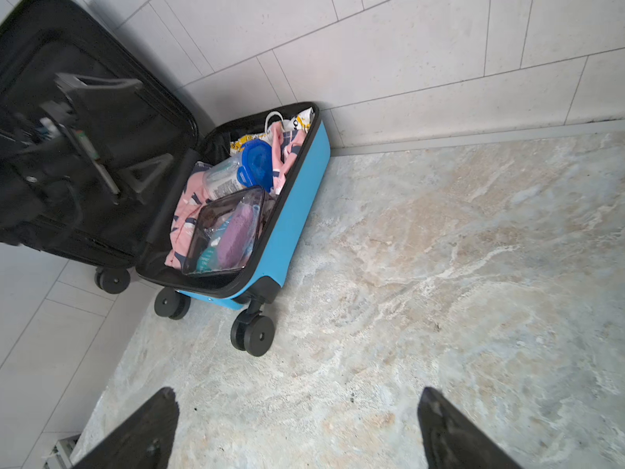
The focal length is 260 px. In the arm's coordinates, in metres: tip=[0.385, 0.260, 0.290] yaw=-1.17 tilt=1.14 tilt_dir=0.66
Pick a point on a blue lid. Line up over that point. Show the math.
Blue lid: pixel (254, 162)
Where the gripper would land: (407, 429)
Gap right in the image ≈ -0.144 m
Gap up in the image ≈ 0.367 m
Image right, in the arm's axes = (cos(yaw), sin(yaw)) = (cos(-1.17), sin(-1.17)) = (0.390, -0.921)
Image up, in the arm's axes = (-sin(yaw), cos(yaw)) = (0.921, 0.390)
Move = gap right × image right + gap up × image up = -0.144 × (0.390, -0.921) + 0.367 × (0.921, 0.390) = (0.282, 0.276) m
New position = tip + move = (0.385, 0.260) + (0.282, 0.276) = (0.667, 0.536) m
Length of the move = √(0.282² + 0.276²) = 0.395 m
Lined up already (within 0.02 m)? 0.395 ≥ 0.02, so no
